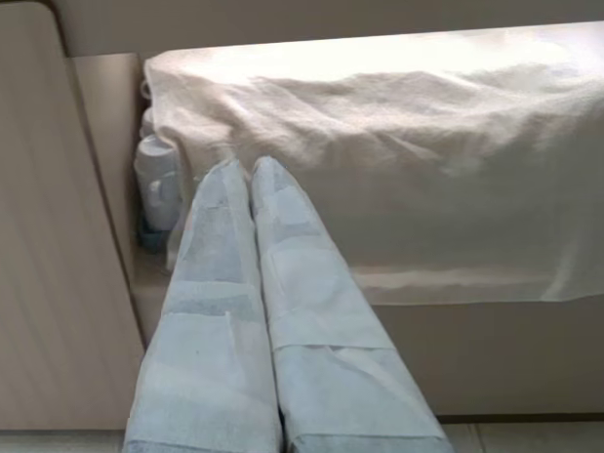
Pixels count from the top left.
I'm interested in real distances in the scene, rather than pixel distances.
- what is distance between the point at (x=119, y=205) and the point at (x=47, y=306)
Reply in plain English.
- The point at (x=119, y=205) and the point at (x=47, y=306) sit about 8.0 inches from each other.
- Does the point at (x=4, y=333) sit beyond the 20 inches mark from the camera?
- yes
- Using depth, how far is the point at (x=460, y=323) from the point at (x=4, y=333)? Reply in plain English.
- The point at (x=460, y=323) and the point at (x=4, y=333) sit about 27.2 inches from each other.
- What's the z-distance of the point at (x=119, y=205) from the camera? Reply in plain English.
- The estimated depth of the point at (x=119, y=205) from the camera is 32.3 inches.
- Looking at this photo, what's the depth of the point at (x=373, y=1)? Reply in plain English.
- The point at (x=373, y=1) lies at roughly 24.2 inches from the camera.
